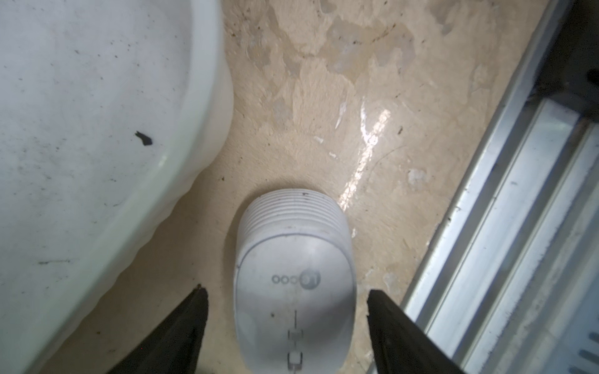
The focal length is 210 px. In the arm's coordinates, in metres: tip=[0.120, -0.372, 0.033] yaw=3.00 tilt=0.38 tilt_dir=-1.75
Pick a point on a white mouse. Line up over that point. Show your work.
White mouse: at (294, 284)
Where the gripper would land: (291, 300)
Gap right in the picture ≈ 0.001 m
Gap up in the picture ≈ 0.014 m
Picture right, in the arm's axes = (cos(yaw), sin(yaw)) = (cos(3.00), sin(3.00)) = (-0.990, 0.141)
Picture up, in the arm's axes = (-sin(yaw), cos(yaw)) = (-0.141, -0.990)
Move = gap right * picture right + gap up * picture up = 0.001 * (-0.990, 0.141) + 0.014 * (-0.141, -0.990) = (-0.003, -0.014) m
New position = tip + move = (0.120, -0.372) + (-0.003, -0.014) = (0.117, -0.386) m
Distance to move = sqrt((-0.003)^2 + (-0.014)^2) = 0.014 m
Lined up already (within 0.02 m)? 0.014 < 0.02, so yes
